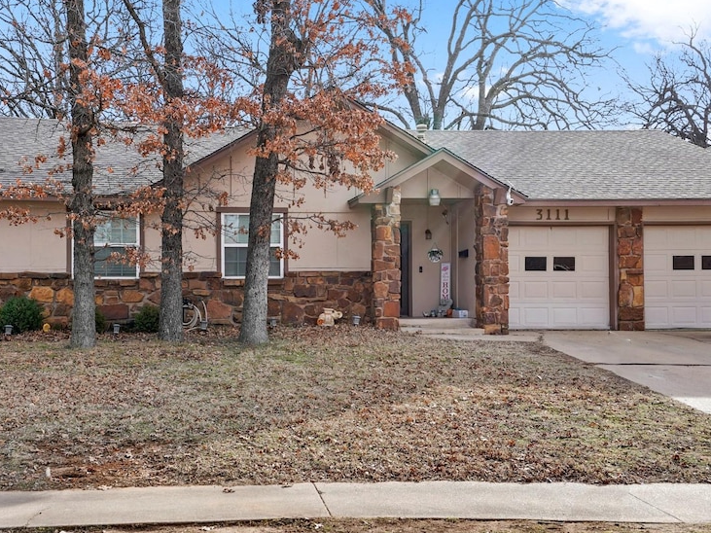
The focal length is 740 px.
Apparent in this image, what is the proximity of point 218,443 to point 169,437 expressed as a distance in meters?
0.54

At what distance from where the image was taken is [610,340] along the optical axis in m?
13.8

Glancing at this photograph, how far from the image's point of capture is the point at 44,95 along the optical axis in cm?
1166

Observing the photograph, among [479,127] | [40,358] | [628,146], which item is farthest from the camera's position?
[479,127]

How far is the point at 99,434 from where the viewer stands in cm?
711

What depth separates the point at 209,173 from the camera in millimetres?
15153

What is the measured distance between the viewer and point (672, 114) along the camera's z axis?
33.7 m

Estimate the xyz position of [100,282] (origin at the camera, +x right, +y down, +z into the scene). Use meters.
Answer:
(-5.14, 0.32, 14.94)

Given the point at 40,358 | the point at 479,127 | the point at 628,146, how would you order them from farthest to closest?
the point at 479,127
the point at 628,146
the point at 40,358

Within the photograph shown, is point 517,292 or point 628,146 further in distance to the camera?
point 628,146

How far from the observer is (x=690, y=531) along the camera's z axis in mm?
4909

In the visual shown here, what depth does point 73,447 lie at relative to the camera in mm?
6739

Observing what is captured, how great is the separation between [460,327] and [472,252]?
1634mm

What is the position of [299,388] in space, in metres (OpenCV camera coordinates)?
(-0.69, 1.50, 9.02)

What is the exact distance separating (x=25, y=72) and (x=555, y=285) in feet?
35.9

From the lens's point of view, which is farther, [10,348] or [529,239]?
[529,239]

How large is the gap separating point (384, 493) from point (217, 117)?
7484 millimetres

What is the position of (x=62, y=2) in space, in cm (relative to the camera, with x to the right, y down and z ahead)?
(-469, -424, 1194)

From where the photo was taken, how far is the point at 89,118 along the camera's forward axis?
11496 mm

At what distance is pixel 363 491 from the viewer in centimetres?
567

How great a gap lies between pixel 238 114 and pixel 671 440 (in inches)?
315

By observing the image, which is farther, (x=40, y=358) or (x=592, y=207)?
(x=592, y=207)

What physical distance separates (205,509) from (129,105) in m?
7.35
